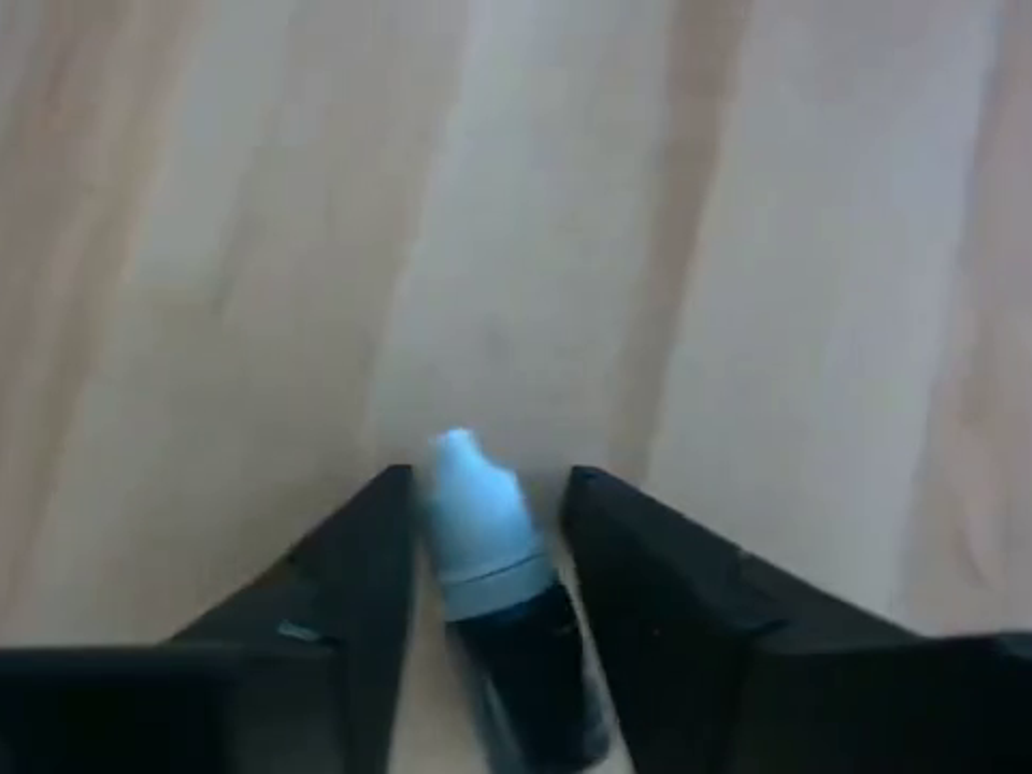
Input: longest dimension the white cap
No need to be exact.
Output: 2 cm
